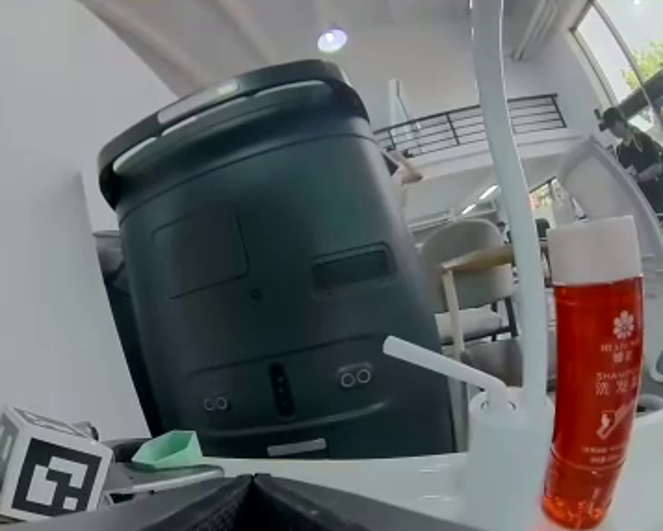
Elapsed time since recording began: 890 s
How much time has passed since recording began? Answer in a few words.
890 seconds
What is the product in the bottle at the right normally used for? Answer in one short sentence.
It is shampoo, used for washing hair.
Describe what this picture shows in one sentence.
A tilted wide-angle view shows a large dark machine behind a white surface holding a red bottle, a white pump dispenser and a block with a black-and-white marker, in a bright room with a railed upper level.
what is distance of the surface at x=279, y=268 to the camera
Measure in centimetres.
around 41.5 cm
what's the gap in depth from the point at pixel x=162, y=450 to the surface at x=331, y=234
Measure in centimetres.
around 22.8 cm
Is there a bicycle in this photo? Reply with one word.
No
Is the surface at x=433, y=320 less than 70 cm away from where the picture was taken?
yes
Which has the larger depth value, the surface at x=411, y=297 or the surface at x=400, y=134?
the surface at x=400, y=134
